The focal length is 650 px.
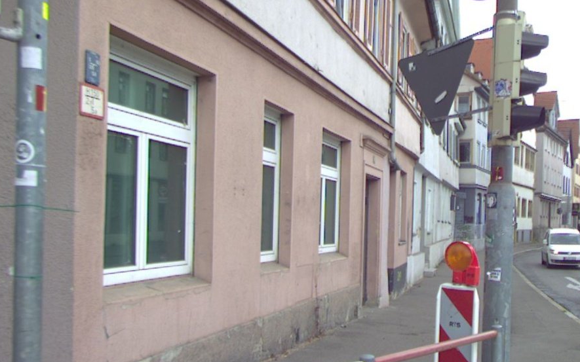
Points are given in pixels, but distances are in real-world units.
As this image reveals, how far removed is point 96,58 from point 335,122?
5.78 metres

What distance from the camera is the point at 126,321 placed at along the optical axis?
4.79 meters

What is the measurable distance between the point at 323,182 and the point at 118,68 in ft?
17.2

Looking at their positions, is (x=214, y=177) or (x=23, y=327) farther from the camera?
(x=214, y=177)

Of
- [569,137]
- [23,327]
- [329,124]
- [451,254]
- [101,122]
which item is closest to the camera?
[23,327]

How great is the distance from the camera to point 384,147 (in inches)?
507

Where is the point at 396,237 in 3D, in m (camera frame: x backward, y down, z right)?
(-15.29, 1.29, 2.53)

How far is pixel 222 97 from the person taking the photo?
630 cm

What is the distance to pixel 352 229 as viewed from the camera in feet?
35.8

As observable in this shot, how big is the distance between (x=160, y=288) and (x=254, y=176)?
2.02 metres

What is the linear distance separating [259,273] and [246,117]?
1634 millimetres

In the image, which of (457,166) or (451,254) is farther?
(457,166)

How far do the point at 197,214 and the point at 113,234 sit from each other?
117 centimetres

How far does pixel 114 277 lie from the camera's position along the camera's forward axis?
16.7 feet

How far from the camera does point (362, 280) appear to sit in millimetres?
13118

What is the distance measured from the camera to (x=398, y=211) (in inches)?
623

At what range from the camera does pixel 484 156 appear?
1590 inches

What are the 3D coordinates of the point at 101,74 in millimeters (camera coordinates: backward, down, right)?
(-4577, -675, -1255)

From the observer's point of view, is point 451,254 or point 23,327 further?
point 451,254

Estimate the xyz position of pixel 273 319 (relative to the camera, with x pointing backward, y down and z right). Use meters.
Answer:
(-7.50, 1.55, -0.19)

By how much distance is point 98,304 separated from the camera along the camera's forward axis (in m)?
4.49

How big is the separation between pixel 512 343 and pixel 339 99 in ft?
14.2

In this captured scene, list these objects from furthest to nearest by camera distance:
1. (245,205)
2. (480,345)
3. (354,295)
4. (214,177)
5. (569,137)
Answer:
(569,137), (354,295), (480,345), (245,205), (214,177)
